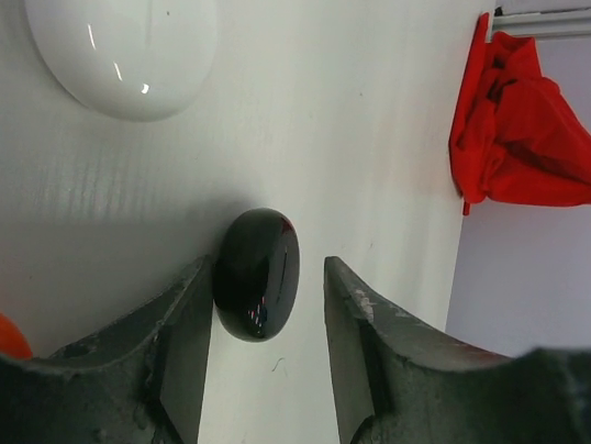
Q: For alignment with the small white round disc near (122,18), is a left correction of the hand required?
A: yes
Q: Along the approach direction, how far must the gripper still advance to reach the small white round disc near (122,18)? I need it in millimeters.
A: approximately 8 millimeters
